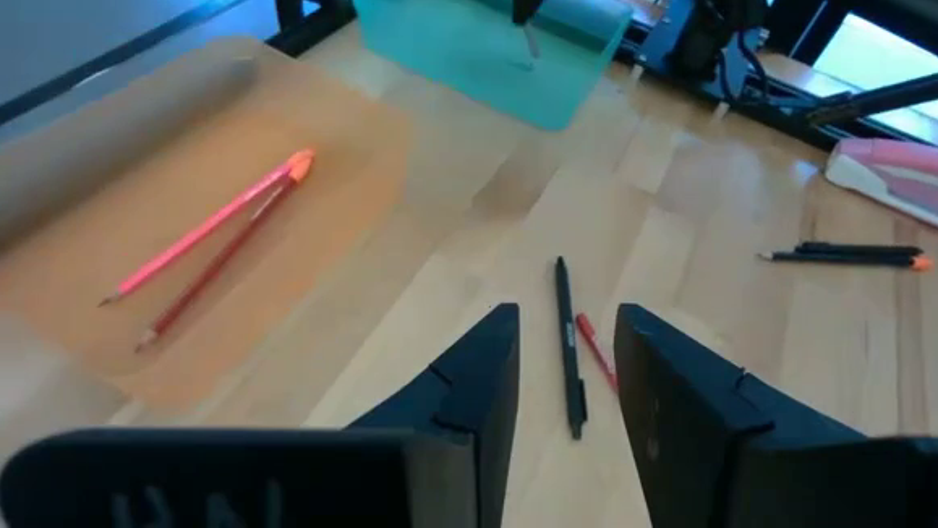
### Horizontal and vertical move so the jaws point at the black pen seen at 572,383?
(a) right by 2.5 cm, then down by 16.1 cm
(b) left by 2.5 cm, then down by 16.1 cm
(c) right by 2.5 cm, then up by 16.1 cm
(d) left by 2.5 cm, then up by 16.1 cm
a

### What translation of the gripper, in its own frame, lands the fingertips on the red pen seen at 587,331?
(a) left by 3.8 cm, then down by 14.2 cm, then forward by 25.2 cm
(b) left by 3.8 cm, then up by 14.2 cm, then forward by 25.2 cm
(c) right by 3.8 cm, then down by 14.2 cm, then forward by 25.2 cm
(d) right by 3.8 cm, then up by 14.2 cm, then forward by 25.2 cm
c

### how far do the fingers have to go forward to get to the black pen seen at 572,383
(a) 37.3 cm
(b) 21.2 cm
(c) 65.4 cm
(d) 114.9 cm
b

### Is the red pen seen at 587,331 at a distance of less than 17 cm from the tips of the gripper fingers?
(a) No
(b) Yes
a

